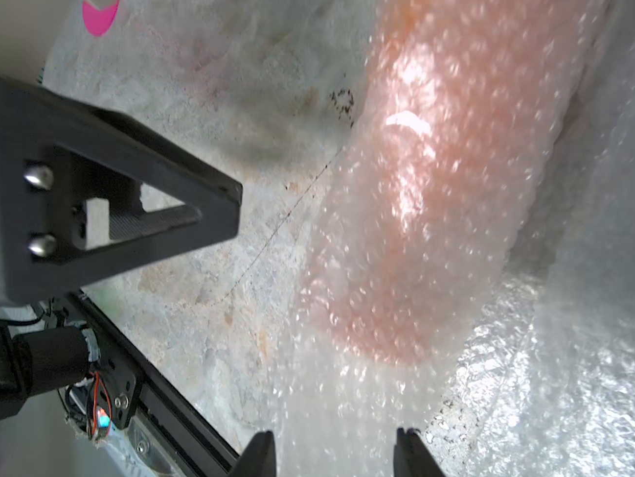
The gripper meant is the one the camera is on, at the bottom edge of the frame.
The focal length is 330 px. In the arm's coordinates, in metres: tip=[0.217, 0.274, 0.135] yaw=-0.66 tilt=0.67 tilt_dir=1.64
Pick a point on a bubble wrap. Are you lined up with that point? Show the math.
Bubble wrap: at (481, 44)
Going straight down, the gripper lands at: (422, 355)
Offset right in the image ≈ 0.038 m
Offset up in the image ≈ 0.121 m
Image right, in the arm's axes = (cos(yaw), sin(yaw)) = (cos(-0.66), sin(-0.66)) = (0.790, -0.613)
Image up, in the arm's axes = (-sin(yaw), cos(yaw)) = (0.613, 0.790)
Move = offset right × image right + offset up × image up = 0.038 × (0.790, -0.613) + 0.121 × (0.613, 0.790) = (0.104, 0.072) m
New position = tip + move = (0.217, 0.274) + (0.104, 0.072) = (0.321, 0.346) m
Distance to move = √(0.104² + 0.072²) = 0.126 m
Lined up (within 0.02 m)? 0.126 ≥ 0.02, so no
